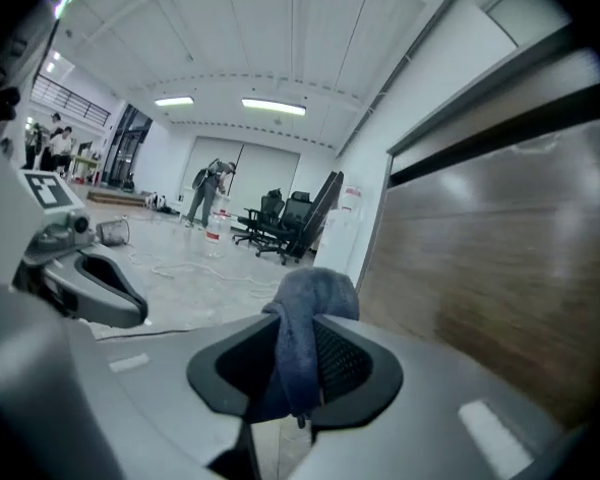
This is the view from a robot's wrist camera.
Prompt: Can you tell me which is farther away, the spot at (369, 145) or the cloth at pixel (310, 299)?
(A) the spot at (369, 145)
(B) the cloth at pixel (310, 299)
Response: (A)

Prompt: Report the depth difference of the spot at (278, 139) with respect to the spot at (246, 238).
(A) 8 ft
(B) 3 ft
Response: (B)

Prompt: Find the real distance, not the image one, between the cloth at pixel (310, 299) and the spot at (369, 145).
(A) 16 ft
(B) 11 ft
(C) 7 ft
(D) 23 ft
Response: (C)

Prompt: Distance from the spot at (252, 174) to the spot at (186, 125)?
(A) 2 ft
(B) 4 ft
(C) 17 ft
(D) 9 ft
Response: (D)

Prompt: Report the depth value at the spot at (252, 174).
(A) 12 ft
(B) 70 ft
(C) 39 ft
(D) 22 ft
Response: (A)

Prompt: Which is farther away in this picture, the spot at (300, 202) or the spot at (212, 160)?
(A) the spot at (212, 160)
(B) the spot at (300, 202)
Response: (A)

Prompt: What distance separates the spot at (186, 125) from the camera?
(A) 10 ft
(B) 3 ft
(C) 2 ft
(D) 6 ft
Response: (A)

